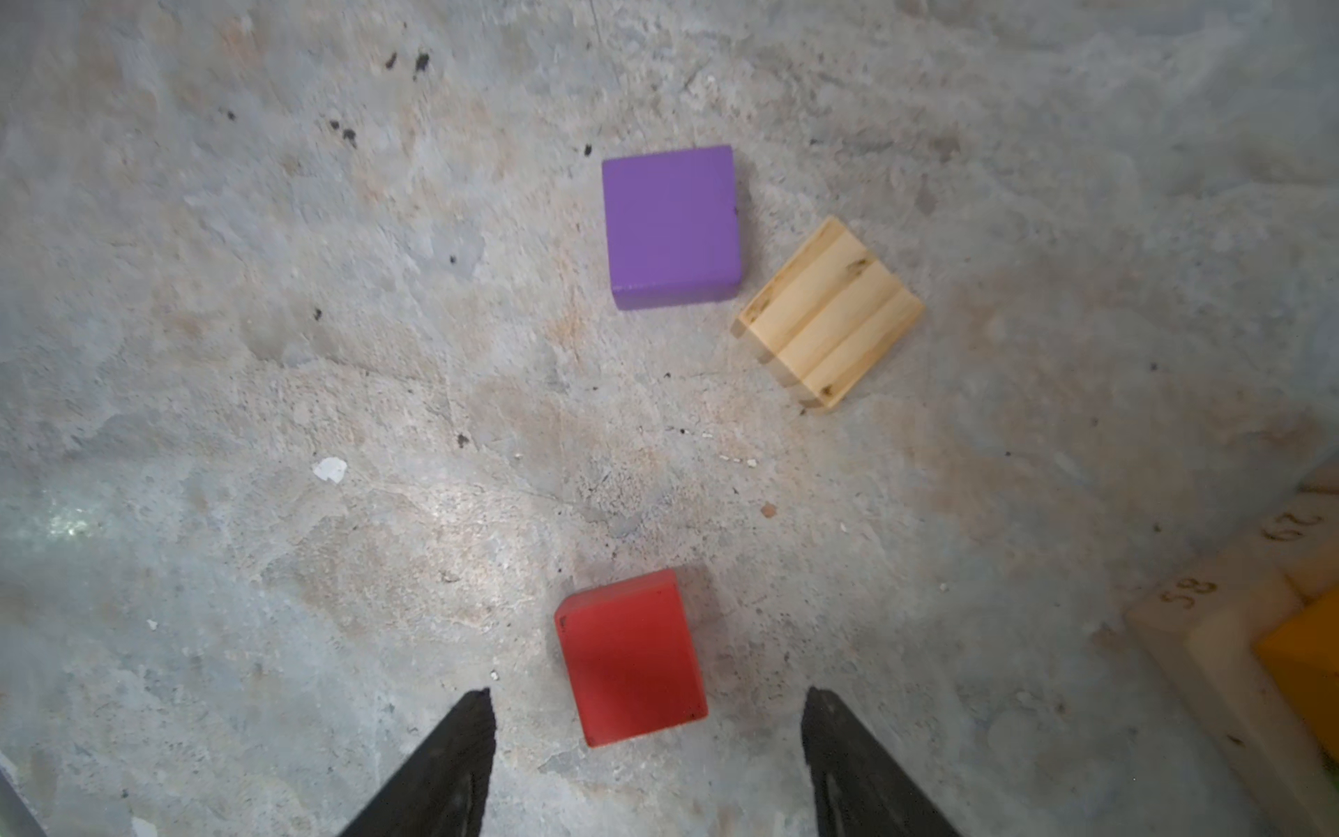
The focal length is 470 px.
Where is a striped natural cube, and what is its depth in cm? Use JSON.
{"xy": [830, 311], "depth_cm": 10.5}
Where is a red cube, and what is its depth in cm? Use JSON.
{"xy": [630, 656], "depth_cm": 10.8}
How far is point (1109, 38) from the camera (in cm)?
11.4
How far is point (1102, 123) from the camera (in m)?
0.115
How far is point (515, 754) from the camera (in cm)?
12.6
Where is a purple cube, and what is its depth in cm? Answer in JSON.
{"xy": [671, 225], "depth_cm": 10.6}
